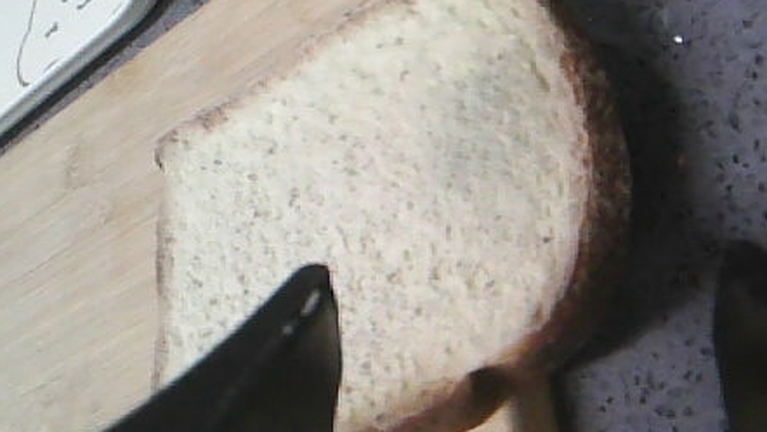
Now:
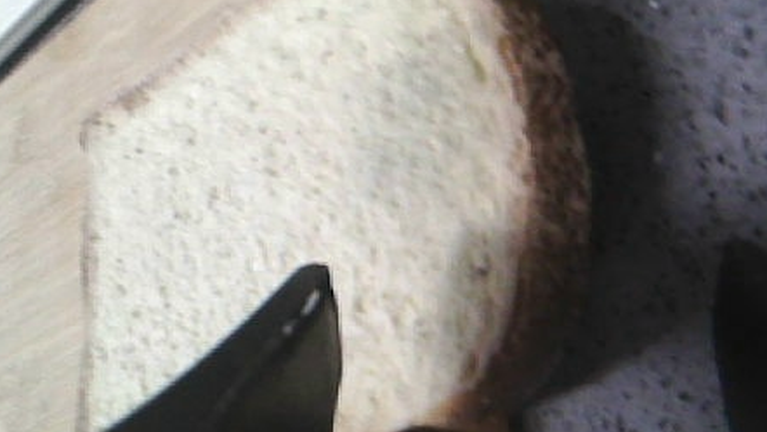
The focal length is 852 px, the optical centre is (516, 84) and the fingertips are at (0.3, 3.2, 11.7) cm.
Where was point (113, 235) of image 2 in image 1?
[190, 236]
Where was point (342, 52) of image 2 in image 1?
[419, 71]
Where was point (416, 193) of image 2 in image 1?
[487, 180]
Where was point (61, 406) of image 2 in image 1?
[115, 403]
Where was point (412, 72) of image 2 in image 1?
[483, 84]
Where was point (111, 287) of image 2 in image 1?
[188, 281]
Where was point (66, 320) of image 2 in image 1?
[123, 324]
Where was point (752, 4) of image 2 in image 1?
[761, 37]
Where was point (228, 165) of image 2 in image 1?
[308, 169]
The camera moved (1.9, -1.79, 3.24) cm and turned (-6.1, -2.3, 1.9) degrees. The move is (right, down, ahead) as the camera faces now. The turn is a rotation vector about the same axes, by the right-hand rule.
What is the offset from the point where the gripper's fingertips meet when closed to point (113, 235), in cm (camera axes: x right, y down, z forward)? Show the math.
Same point in image 1: (190, 236)
Lens distortion: small
With the camera's turn undone = (190, 236) rotated by (6.1, 2.3, -1.9) degrees = (236, 152)
Disparity in x = 236 - 113 = 123 px
Pixels from centre = 236 - 516 = -280 px
Depth = (focal length · move right - pixels from centre · move ahead) / disparity = (852 · 1.9 - (-280) · 3.24) / 123 = (1618.8 - (-907.2)) / 123 = 2526 / 123 = 20.5 cm
Right of the camera ≈ -9.6 cm
Down from the camera ≈ 3.6 cm
From the fingertips = (right, down, depth) - fingertips = (-9.6, 3.6, 20.5) - (0.3, 3.2, 11.7) = (-9.9, 0.4, 8.8) cm
If I closed now, would that point be between the fingertips? no
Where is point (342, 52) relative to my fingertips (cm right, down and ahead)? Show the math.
Same point in image 1: (419, 71)
Lens distortion: small
With the camera's turn undone = (419, 71) rotated by (6.1, 2.3, -1.9) degrees = (451, -17)
Disparity in x = 451 - 342 = 109 px
Pixels from centre = 451 - 516 = -65 px
Depth = (focal length · move right - pixels from centre · move ahead) / disparity = (852 · 1.9 - (-65) · 3.24) / 109 = (1618.8 - (-210.6)) / 109 = 1829.4 / 109 = 16.8 cm
Right of the camera = (x - centre x) · depth / focal length = (342 - 516) · 16.8 / 852 = -3.4 cm
Down from the camera = (y - centre y) · depth / focal length = (52 - 84) · 16.8 / 852 = -0.6 cm
From the fingertips = (right, down, depth) - fingertips = (-3.4, -0.6, 16.8) - (0.3, 3.2, 11.7) = (-3.7, -3.8, 5.1) cm
If I closed now, would that point be between the fingertips? no
